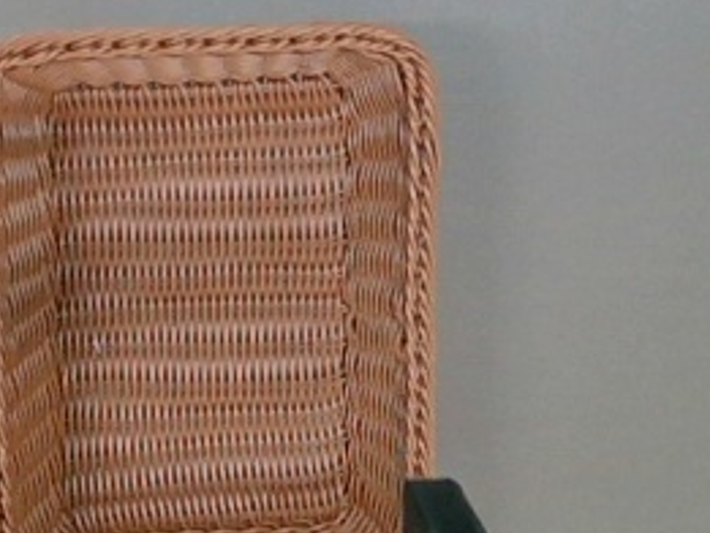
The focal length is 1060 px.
Question: In this picture, how far from the camera is the basket @ <202, 327>?
Answer: roughly 615 millimeters

Question: what is distance of the spot at pixel <613, 414> to the camera
Answer: roughly 671 millimeters

Question: From the camera, how far is the spot at pixel <352, 142>?
Answer: roughly 593 millimeters

Question: What's the depth to the spot at pixel <469, 414>?
Answer: roughly 658 millimeters

Question: Estimate how far from the lens the spot at pixel <708, 110> is.
Answer: roughly 629 millimeters

